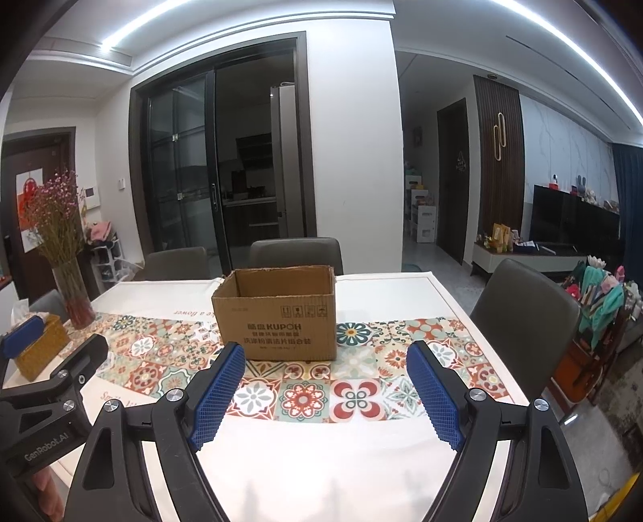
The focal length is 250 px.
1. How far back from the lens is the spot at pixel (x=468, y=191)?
248 centimeters
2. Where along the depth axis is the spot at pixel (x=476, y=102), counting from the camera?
177 centimeters
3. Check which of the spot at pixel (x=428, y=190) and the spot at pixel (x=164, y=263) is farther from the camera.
the spot at pixel (x=428, y=190)
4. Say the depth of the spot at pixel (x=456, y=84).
201 centimeters
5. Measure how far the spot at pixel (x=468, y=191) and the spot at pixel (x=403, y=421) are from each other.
294 centimeters
